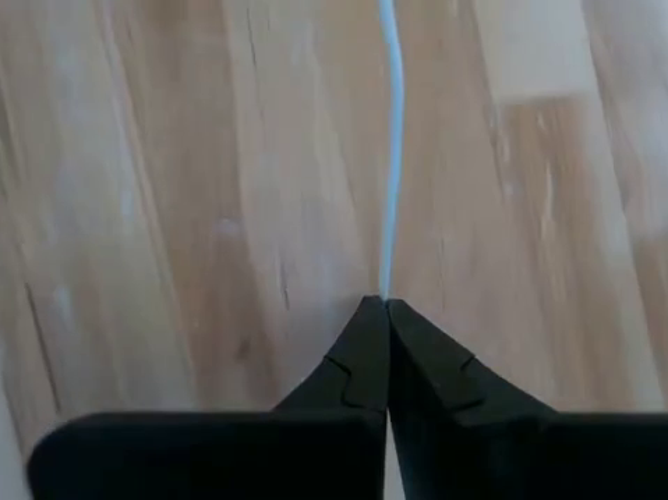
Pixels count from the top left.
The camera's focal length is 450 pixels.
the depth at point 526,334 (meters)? 0.121 metres
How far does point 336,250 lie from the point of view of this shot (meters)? 0.112 metres
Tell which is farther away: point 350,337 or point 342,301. point 342,301
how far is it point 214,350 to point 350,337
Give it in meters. 0.038 metres
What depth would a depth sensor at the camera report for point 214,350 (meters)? 0.105 metres
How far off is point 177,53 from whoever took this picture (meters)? 0.104 metres
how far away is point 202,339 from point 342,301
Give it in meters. 0.034 metres
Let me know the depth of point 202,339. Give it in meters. 0.104 metres
